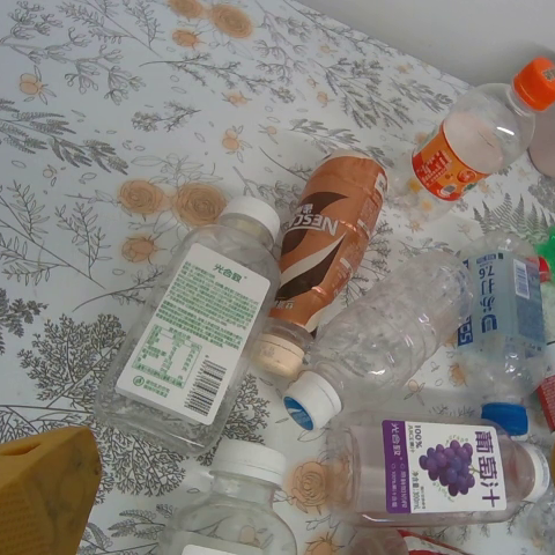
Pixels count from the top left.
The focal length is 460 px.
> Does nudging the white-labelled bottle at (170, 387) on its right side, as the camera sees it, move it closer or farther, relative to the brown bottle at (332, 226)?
farther
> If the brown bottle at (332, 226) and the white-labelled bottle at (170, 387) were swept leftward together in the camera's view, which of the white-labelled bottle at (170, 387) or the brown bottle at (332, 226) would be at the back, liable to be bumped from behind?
the brown bottle
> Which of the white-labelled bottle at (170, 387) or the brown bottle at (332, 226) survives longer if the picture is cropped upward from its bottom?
the brown bottle
